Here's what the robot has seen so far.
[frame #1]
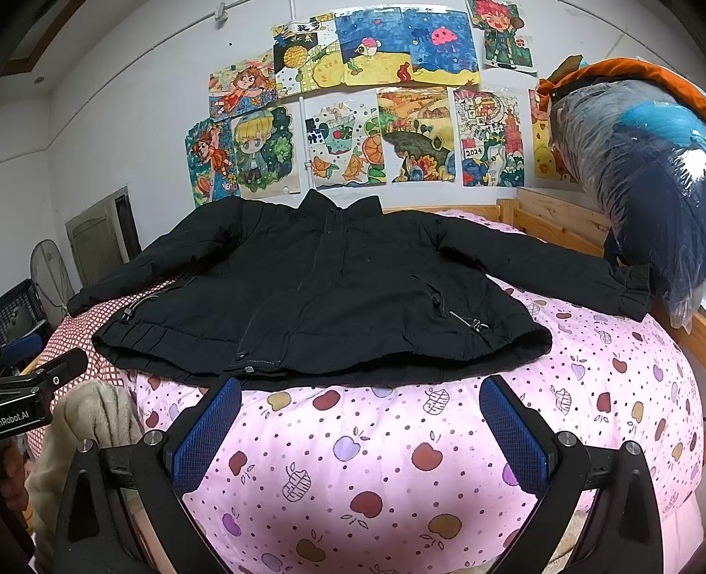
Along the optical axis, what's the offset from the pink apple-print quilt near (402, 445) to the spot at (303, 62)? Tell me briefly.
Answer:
Around 24.6 in, I think.
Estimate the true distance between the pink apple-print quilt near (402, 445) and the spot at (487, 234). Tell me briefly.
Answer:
15.9 in or so.
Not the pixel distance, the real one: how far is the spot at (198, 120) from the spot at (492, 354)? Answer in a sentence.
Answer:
The distance is about 50.6 in.
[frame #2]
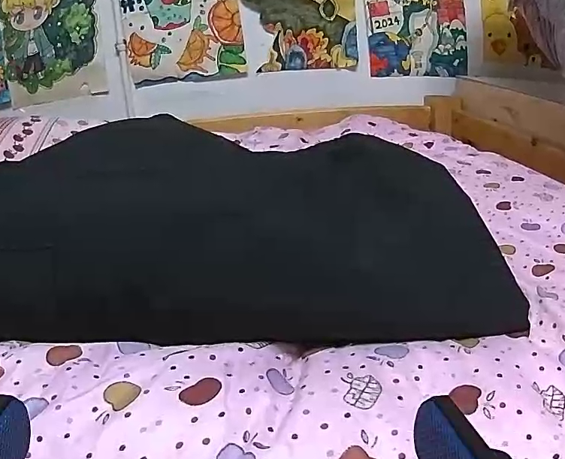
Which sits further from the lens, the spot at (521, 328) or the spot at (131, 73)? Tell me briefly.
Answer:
the spot at (131, 73)
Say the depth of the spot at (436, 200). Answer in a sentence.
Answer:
The depth is 12.2 in.
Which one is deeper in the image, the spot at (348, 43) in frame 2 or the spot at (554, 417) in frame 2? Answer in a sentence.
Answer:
It's the spot at (348, 43) in frame 2.
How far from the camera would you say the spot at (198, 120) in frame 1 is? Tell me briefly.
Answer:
Around 36.0 in.
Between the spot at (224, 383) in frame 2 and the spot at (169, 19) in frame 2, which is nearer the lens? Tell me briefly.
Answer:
Looks like the spot at (224, 383) in frame 2.
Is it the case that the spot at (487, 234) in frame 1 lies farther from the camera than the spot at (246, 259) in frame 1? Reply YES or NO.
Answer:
NO
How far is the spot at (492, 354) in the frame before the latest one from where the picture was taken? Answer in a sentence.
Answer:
It's about 7.9 in away.
